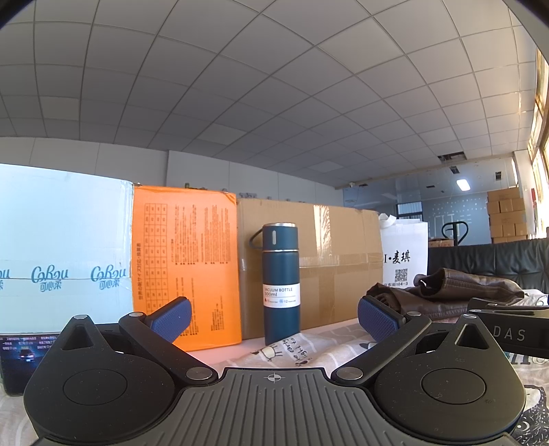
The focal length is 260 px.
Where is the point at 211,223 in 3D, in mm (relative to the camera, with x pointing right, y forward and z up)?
(-113, 442, 22)

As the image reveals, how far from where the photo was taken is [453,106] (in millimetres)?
2302

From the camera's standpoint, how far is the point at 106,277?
11.21 inches

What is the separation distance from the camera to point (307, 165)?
15.530 ft

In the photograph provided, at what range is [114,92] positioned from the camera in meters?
2.03

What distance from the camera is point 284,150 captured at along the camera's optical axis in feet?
13.29

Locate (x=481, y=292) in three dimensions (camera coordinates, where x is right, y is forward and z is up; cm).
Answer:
(31.2, 28.6, -8.4)

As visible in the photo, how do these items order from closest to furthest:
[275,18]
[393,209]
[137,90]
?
[275,18] → [137,90] → [393,209]

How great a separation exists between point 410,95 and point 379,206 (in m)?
3.86

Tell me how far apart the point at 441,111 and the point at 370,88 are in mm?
1114

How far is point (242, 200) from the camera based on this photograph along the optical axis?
1.625ft

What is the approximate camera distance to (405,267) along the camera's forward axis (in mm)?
739

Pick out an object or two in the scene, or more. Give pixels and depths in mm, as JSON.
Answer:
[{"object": "brown leather garment", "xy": [446, 292], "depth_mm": 302}, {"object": "printed white cloth", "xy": [302, 347], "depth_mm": 390}, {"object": "blue vacuum bottle", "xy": [280, 285], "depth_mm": 426}, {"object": "orange box", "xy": [185, 264], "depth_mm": 412}, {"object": "cardboard box", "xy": [329, 261], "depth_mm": 573}]

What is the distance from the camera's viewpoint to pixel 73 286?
244 millimetres

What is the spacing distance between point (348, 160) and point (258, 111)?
86.89 inches

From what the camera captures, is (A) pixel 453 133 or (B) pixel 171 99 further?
(A) pixel 453 133

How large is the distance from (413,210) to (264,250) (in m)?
6.37

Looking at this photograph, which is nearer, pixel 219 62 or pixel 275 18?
pixel 275 18
